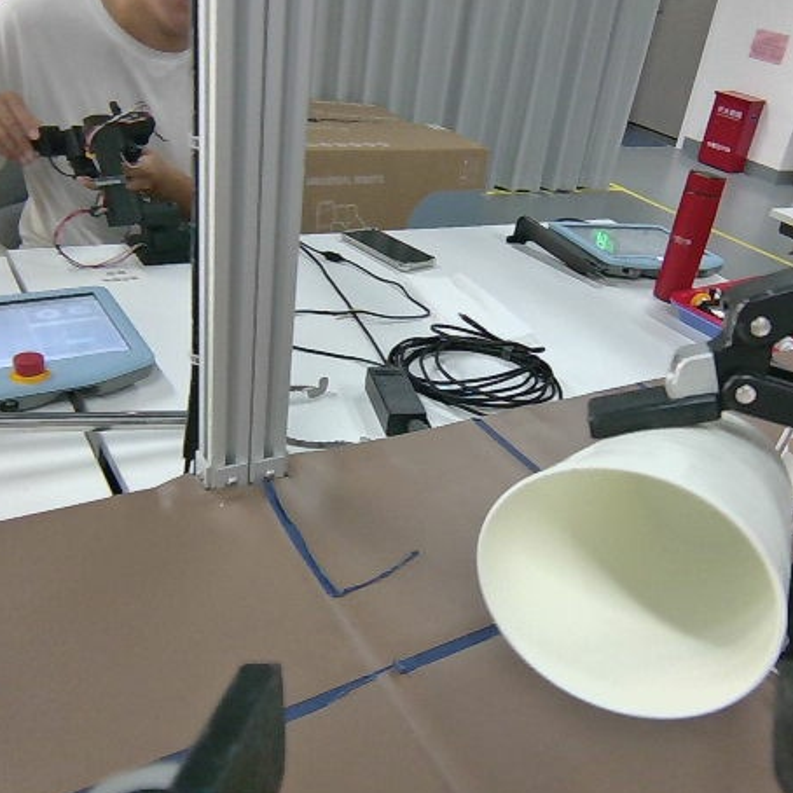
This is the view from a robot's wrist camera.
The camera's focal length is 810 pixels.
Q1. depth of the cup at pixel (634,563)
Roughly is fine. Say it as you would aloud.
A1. twenty-five centimetres

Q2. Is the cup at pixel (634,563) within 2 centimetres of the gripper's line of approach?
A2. no

